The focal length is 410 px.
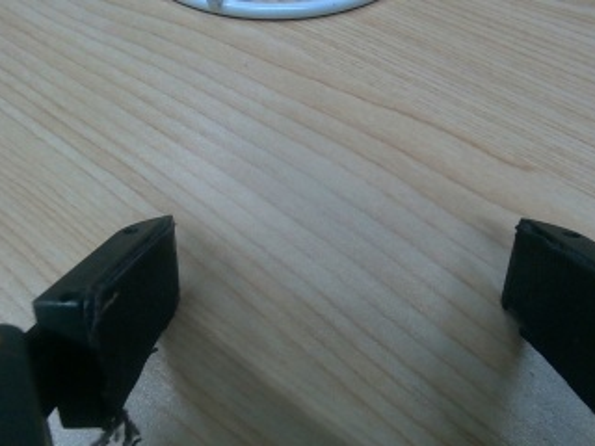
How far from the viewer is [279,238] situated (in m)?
0.111

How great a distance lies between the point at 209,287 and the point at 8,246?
58mm

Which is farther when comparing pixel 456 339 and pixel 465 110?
pixel 465 110

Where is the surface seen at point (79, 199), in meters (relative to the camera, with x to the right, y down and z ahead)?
(-0.064, -0.007, 0.118)

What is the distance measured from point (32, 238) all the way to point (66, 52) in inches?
2.84

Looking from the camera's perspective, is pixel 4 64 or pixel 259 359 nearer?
pixel 259 359

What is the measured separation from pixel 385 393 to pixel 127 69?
0.130 metres

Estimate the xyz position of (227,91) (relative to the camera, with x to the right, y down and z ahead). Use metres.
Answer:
(-0.023, -0.044, 0.134)

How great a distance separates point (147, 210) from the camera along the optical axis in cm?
11.4

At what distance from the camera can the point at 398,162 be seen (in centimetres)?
12.2

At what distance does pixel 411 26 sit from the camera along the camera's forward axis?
15.1 cm

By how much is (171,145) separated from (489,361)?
0.353 ft

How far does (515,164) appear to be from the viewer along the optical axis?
0.399 ft

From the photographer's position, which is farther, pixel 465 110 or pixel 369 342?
pixel 465 110

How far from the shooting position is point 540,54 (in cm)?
14.3

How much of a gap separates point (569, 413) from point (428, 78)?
10.5cm

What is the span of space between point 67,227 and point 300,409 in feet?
0.264

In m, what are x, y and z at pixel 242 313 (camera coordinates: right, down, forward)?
(-0.014, 0.023, 0.105)

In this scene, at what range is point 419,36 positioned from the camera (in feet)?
0.485

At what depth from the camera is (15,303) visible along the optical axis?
4.12 inches

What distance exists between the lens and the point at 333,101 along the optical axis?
0.436 ft
